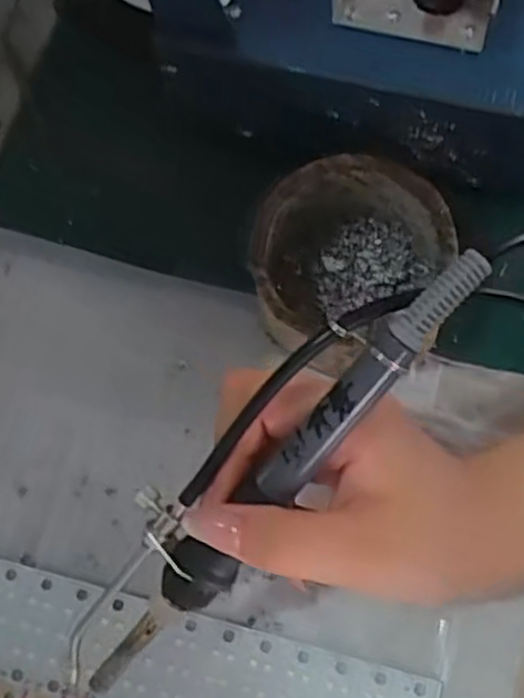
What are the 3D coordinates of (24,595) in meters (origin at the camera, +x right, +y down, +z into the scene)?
(-0.099, 0.104, 0.337)

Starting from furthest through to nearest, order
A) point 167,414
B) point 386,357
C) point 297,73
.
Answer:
point 167,414
point 297,73
point 386,357

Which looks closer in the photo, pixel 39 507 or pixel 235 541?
pixel 235 541

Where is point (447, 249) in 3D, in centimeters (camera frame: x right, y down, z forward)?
(7.5, -4.0, 31.4)

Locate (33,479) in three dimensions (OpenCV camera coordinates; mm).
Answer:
(-100, 57, 354)

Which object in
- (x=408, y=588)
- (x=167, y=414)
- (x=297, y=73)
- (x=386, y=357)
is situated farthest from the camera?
(x=167, y=414)

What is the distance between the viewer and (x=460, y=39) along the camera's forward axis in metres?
0.308

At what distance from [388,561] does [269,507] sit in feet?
0.144

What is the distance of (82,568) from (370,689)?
13.0cm

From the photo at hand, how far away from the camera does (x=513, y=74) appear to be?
306mm

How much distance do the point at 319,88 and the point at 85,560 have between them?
0.221 m

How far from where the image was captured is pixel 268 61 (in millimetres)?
319

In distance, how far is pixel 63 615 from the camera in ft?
1.094

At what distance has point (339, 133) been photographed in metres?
0.348

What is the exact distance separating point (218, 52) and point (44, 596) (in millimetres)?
236

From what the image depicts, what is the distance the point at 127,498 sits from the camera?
346 mm

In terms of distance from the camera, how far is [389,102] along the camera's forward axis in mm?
315

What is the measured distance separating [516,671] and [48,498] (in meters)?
0.210

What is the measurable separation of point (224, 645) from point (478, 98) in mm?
242

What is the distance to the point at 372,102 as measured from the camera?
12.53 inches

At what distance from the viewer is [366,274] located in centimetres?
35.9

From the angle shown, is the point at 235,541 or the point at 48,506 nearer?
the point at 235,541
